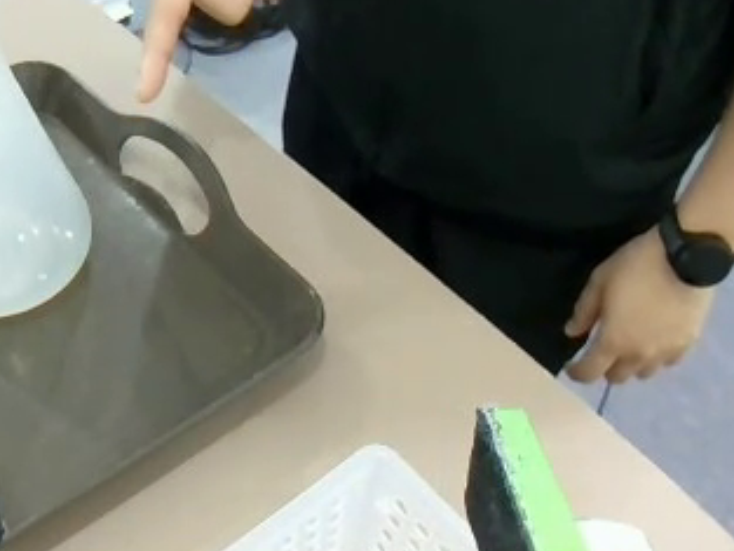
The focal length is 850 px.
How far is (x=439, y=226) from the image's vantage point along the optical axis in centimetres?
62.3

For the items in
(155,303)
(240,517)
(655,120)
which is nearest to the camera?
(240,517)

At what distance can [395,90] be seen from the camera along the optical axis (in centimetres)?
53.9

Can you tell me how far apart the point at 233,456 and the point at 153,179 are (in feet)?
0.592

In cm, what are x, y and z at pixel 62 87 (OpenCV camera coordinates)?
(-18.8, -11.8, 49.6)

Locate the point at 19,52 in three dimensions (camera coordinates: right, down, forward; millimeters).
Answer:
(-243, -159, 553)

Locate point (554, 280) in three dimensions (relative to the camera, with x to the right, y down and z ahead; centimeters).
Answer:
(13.9, 0.4, 61.9)

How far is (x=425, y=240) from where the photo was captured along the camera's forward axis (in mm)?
654

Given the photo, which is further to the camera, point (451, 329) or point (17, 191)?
point (451, 329)

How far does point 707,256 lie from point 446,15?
202mm

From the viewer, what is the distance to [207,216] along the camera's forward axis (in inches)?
18.30

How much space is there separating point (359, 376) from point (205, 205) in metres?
0.136

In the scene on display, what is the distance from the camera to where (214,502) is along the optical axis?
363 mm

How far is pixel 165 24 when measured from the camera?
41.4 cm

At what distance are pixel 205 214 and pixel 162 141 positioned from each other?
4.7 centimetres

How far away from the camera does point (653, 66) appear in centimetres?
45.0

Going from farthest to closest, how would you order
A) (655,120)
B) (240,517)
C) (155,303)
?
(655,120) → (155,303) → (240,517)

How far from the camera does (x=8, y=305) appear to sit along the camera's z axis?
394 millimetres

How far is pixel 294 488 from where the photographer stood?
373 mm

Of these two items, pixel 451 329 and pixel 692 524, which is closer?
pixel 692 524

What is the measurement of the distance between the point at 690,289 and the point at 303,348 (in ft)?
0.789

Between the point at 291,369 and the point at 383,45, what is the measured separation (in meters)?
0.224

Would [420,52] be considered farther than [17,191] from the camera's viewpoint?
Yes
